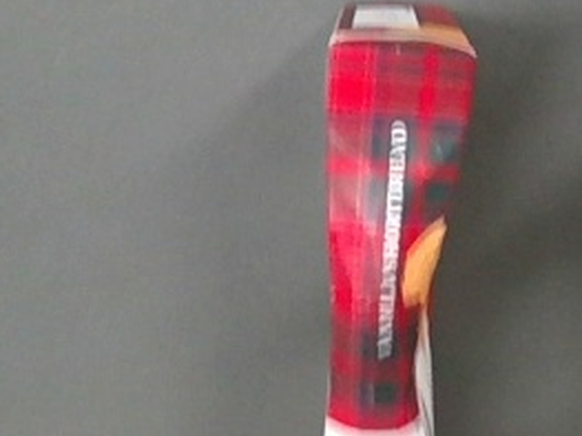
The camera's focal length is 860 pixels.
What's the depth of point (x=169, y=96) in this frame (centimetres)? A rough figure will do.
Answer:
34 centimetres
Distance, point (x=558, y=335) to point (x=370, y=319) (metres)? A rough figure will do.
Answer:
0.14 metres
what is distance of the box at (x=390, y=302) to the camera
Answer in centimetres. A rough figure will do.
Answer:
25 centimetres
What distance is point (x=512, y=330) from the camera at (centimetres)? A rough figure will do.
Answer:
36 centimetres
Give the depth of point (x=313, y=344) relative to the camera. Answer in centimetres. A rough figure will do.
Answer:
37 centimetres
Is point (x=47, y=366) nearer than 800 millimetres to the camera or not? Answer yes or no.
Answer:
Yes
